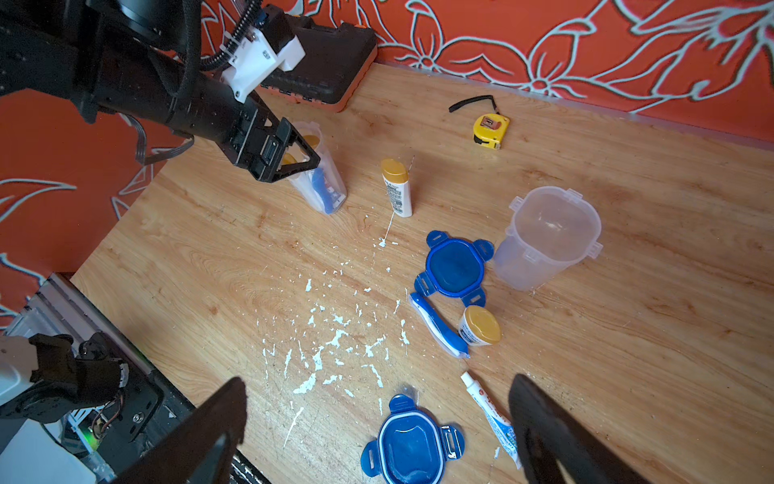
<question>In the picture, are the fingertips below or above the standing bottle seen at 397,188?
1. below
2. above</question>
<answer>1</answer>
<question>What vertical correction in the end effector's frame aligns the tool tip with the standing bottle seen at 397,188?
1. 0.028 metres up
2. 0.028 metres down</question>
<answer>2</answer>
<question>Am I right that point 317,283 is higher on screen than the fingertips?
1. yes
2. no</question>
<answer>1</answer>
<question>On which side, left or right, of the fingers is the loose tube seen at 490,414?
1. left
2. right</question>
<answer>2</answer>
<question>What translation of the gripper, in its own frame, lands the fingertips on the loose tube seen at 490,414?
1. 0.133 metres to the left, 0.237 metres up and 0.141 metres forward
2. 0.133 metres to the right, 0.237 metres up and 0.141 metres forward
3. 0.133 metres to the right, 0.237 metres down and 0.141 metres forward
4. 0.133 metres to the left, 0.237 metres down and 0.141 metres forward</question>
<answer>3</answer>
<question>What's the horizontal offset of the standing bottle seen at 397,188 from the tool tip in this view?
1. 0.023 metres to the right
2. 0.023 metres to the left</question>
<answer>1</answer>
